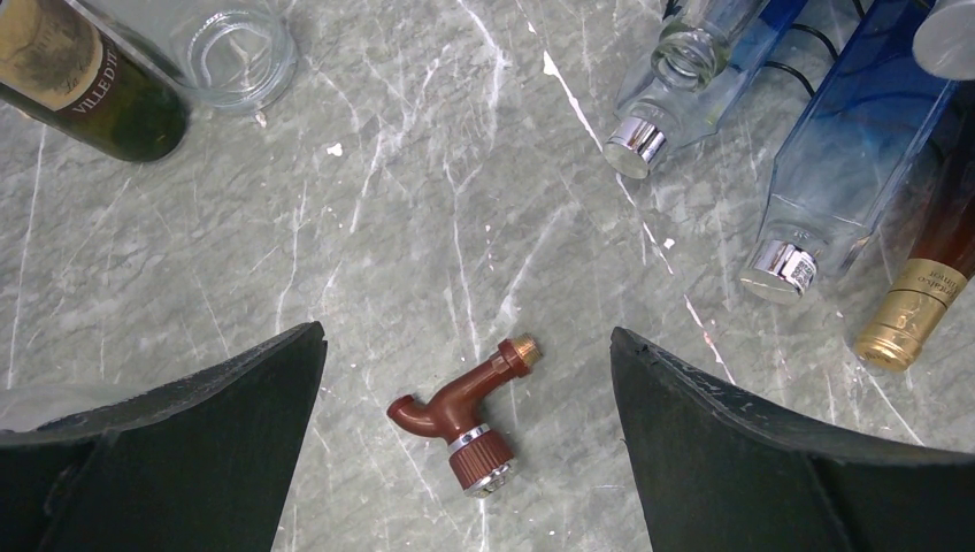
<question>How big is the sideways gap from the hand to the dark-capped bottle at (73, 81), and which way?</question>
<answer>0.255 m to the left</answer>
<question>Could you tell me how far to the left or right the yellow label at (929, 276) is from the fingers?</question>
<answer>0.258 m to the right</answer>
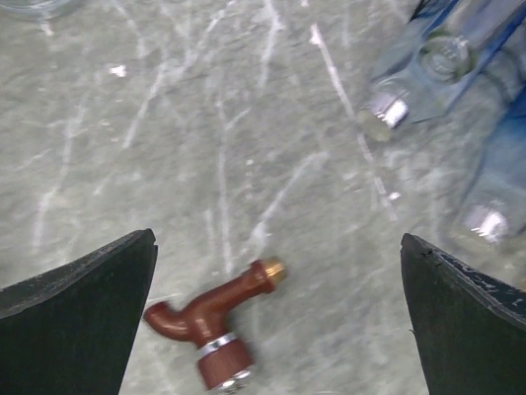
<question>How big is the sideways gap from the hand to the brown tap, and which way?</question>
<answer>0.064 m to the left</answer>
